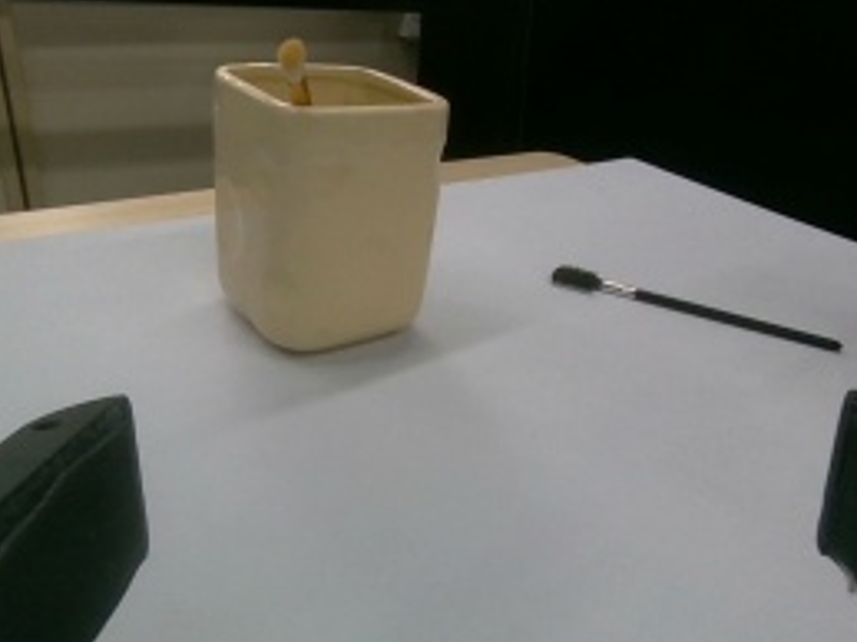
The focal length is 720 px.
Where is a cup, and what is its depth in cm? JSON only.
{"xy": [325, 167], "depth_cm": 27.3}
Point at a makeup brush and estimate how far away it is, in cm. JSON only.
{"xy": [577, 279], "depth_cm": 42.3}
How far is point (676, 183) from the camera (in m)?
0.640
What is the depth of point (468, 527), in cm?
24.4
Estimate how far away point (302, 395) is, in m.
0.300
